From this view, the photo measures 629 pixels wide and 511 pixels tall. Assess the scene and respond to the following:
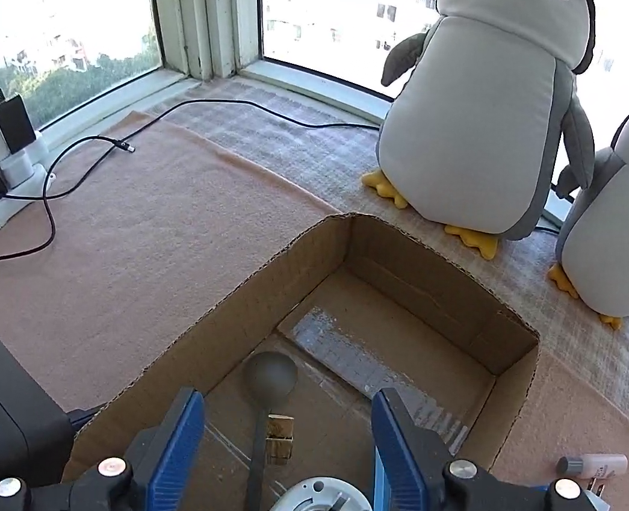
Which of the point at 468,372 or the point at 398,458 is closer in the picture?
the point at 398,458

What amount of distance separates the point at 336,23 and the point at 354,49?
0.045 meters

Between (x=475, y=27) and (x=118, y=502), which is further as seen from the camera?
(x=475, y=27)

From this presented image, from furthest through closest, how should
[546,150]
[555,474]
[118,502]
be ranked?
[546,150] > [555,474] > [118,502]

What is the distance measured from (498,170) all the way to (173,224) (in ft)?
0.971

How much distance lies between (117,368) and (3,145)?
0.321 m

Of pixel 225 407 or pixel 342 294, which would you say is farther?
pixel 342 294

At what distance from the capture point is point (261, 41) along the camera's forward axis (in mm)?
530

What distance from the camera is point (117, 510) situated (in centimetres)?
5.7

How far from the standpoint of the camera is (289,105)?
0.490 m

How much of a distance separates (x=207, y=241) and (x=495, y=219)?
26.3 centimetres

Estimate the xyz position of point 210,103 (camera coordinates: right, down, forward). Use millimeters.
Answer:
(-145, -222, 491)

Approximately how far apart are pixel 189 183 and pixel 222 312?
0.686ft

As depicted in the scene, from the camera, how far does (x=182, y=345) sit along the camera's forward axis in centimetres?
19.2

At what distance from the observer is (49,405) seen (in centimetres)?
8.0

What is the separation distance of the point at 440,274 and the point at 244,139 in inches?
11.58

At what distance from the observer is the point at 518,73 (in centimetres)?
23.3

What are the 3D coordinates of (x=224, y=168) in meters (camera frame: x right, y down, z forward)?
(-0.096, -0.096, 0.387)

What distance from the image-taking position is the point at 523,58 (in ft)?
0.737

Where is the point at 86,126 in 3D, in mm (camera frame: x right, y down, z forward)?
(-316, -194, 436)

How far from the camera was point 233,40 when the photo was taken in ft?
1.668

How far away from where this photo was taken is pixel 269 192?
0.364 m

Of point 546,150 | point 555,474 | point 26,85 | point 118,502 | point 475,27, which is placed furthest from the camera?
point 26,85
